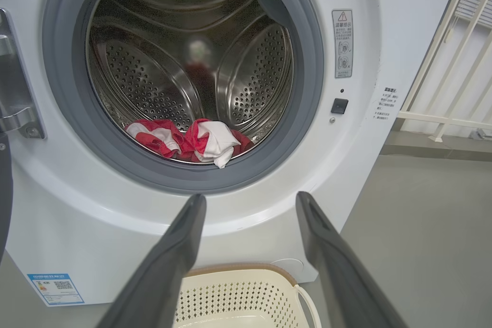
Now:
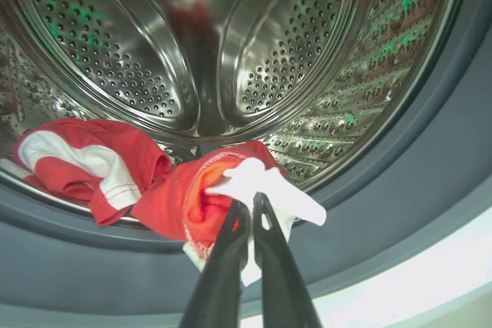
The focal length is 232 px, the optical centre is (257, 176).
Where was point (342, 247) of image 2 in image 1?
[281, 144]
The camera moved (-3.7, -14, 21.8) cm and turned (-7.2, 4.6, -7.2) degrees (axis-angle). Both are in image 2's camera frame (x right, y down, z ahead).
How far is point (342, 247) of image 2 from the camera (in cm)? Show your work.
Same point in image 1: (281, 144)
Lens distortion: small
With the camera's turn undone = (281, 144) rotated by (7.2, -4.6, 7.2) degrees = (268, 116)
Shift in y = 116 − 247 = -131 px
Pixels from centre = 116 − 176 = -60 px
Depth = (focal length × move down − pixels from centre × move ahead) ÷ shift = (232 × (-14) − (-60) × 21.8) ÷ (-131) = (-3248 − (-1308)) ÷ (-131) = -1940 ÷ (-131) = 14.8 cm
